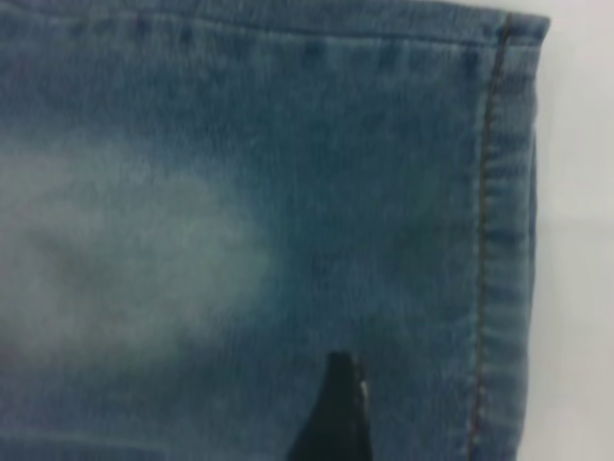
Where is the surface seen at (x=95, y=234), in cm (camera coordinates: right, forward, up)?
(-7.8, 22.2, 0.0)

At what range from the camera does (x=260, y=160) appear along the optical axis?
22.2 centimetres

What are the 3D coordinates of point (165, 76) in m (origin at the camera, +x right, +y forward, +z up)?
(-0.053, 0.227, 0.062)

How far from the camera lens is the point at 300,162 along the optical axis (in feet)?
0.723

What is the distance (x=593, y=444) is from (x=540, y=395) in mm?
25

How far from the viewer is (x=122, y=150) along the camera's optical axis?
0.738ft

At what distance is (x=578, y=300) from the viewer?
21.5 cm

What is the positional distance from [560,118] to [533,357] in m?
0.090

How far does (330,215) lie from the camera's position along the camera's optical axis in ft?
0.714

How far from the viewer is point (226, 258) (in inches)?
8.65

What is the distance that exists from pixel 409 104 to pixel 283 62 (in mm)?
50

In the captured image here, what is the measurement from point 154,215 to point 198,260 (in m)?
0.024

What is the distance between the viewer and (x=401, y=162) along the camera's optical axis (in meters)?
0.217

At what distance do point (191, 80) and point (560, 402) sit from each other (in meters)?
0.182

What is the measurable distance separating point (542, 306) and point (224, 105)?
0.461 ft

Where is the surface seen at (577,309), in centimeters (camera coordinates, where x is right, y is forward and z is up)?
(10.0, 21.5, -2.7)

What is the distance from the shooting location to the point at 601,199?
0.219 metres

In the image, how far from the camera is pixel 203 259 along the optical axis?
220 mm
